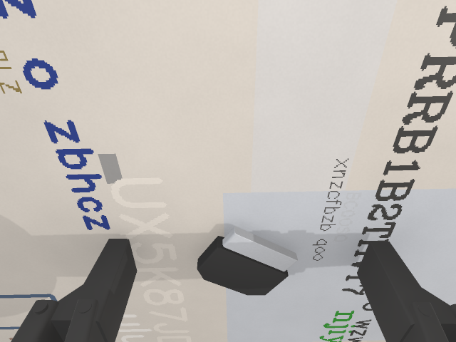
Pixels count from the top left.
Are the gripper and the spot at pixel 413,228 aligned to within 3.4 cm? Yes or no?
no
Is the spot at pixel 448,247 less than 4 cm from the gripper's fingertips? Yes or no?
no
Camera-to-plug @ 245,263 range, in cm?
13.3
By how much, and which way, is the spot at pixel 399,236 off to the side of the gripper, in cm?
6.9 right
